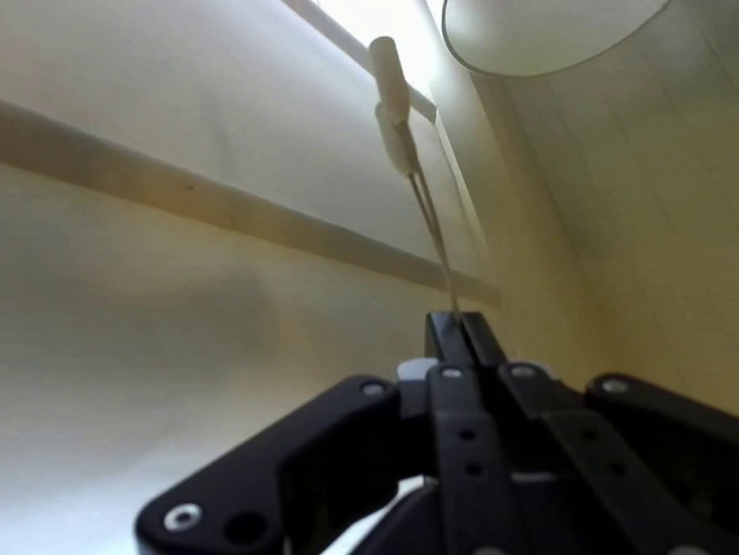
1. How far apart are point [423, 523] and point [615, 65] in real space, point to point?
A: 52 centimeters B: 19 centimeters C: 85 centimeters D: 32 centimeters
C
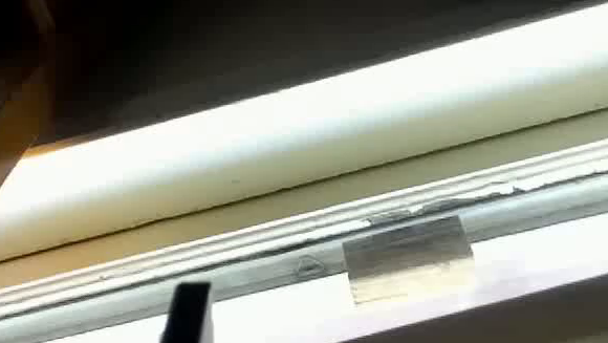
2. How far apart are point [115, 312] and point [121, 156] in real space, point to point?
A: 17 centimeters B: 11 centimeters
A
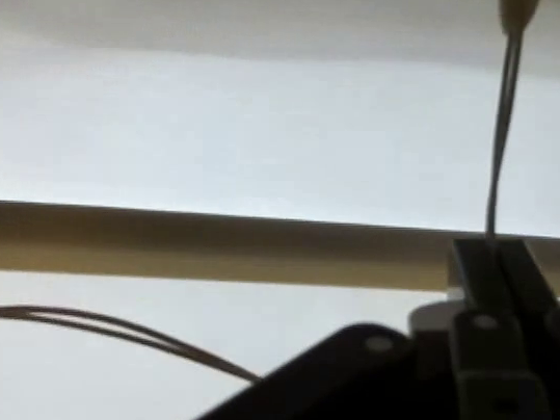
3. How far apart are point [507, 228] and point [458, 345] in real space, point to point?
A: 7 centimeters B: 22 centimeters C: 12 centimeters
B
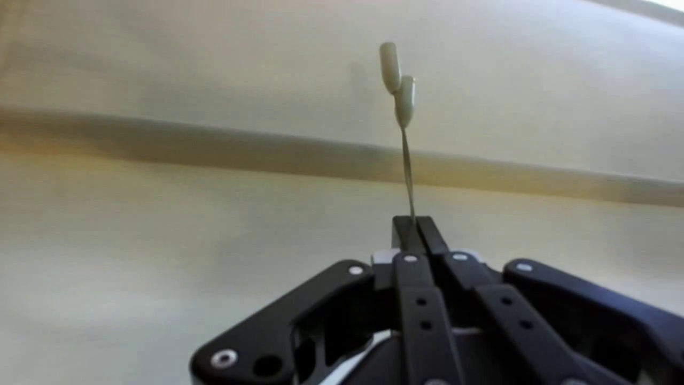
4. How far apart are point [536, 317] and point [260, 290] in real space, point to point?
A: 13 centimeters B: 42 centimeters C: 7 centimeters D: 23 centimeters
A
